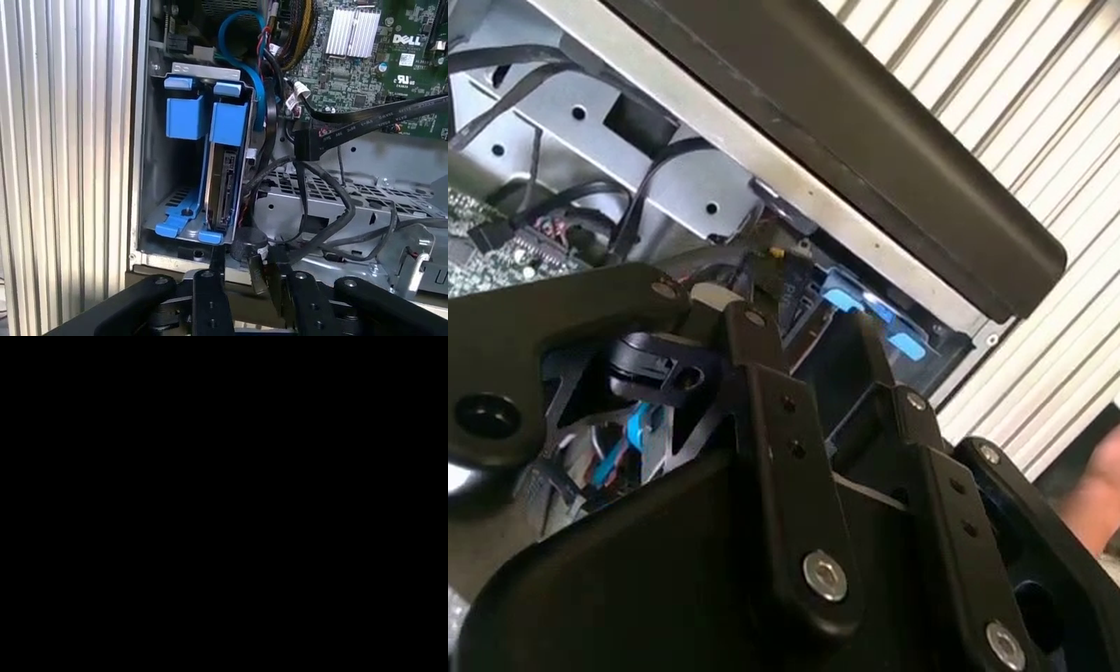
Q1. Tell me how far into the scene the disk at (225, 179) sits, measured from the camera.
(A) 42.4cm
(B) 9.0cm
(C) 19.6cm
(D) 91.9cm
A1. (C) 19.6cm

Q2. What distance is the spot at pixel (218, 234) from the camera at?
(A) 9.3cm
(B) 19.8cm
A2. (B) 19.8cm

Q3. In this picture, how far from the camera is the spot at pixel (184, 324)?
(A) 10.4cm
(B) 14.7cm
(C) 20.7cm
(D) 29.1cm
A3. (A) 10.4cm

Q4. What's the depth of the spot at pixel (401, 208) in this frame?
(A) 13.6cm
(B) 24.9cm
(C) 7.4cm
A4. (B) 24.9cm

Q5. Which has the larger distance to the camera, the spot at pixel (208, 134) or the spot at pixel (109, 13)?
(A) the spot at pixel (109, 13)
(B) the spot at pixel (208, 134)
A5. (A) the spot at pixel (109, 13)

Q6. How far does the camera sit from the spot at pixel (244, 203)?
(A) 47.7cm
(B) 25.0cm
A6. (B) 25.0cm

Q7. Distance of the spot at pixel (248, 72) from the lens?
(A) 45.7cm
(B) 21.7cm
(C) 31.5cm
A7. (B) 21.7cm

